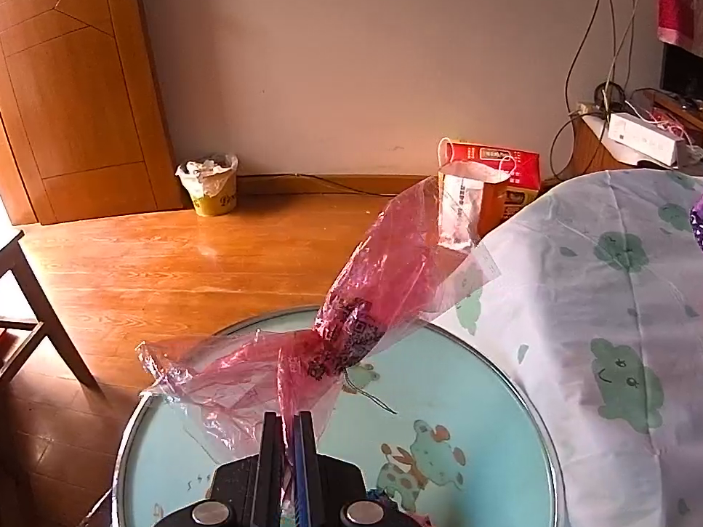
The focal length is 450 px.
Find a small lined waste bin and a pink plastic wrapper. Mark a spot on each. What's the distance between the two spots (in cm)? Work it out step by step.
Small lined waste bin: at (210, 180), depth ≈ 161.6 cm
Pink plastic wrapper: at (420, 259), depth ≈ 14.3 cm
Difference across the image ≈ 58.7 cm
Depth difference = 161.6 − 14.3 = 147.3 cm
Straight-line distance = √(difference across the image² + depth difference²) = √(58.7² + 147.3²) = 158.6 cm
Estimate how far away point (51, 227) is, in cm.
189.7
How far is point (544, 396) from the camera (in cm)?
20.6
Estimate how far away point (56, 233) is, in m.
1.831
